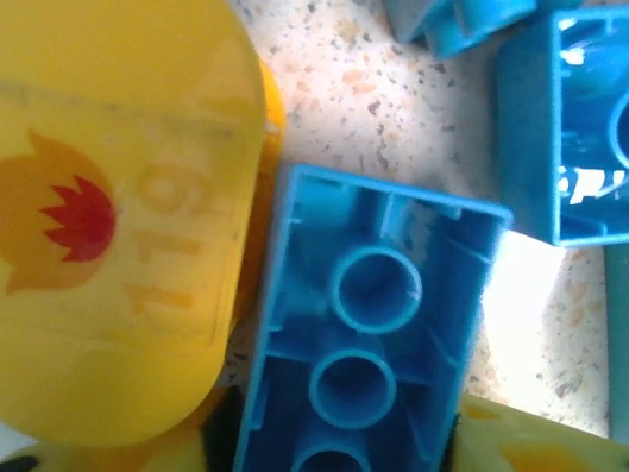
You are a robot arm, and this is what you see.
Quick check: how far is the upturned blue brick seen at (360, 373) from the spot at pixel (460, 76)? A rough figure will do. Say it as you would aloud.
Two inches.
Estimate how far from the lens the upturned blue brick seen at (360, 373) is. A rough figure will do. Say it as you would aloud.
Three inches.
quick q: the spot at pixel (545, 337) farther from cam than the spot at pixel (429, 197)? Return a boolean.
True
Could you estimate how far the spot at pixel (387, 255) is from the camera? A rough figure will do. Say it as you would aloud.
Three inches.
